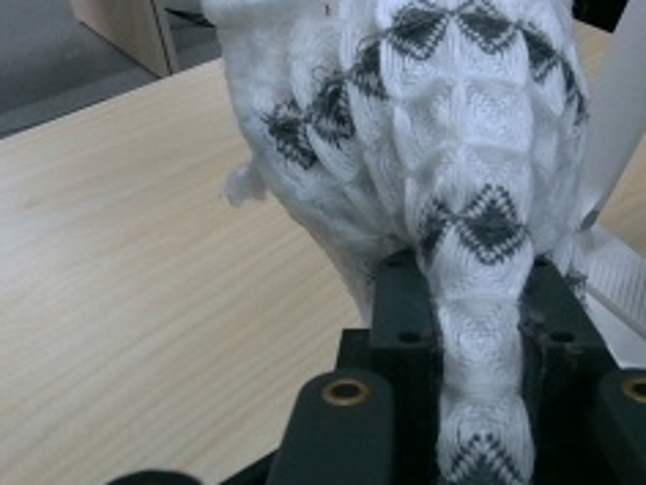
So is the knitted cloth at pixel column 439, row 132 further from the camera than 16 cm, would you say?
[A] No
[B] Yes
Answer: A
So is the spot at pixel column 351, row 171 further from the camera than 6.4 cm, would you say?
[A] No
[B] Yes
Answer: B
So is the spot at pixel column 121, row 9 further from the camera than 100 cm, would you say?
[A] No
[B] Yes
Answer: B
